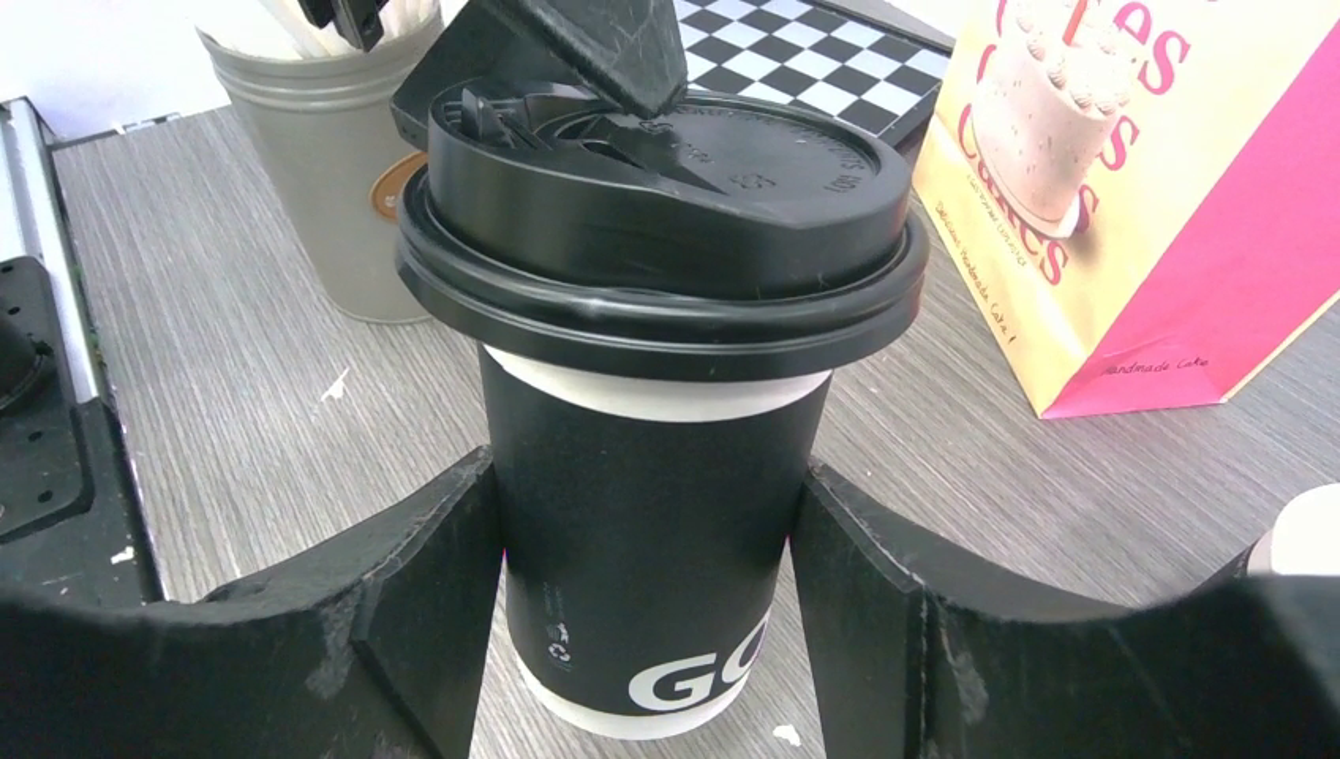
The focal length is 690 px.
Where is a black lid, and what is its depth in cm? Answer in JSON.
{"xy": [681, 245], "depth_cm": 8.4}
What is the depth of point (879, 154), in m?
0.11
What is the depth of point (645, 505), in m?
0.11
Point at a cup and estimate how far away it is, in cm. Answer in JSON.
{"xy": [313, 101], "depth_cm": 28.5}
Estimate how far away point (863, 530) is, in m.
0.10
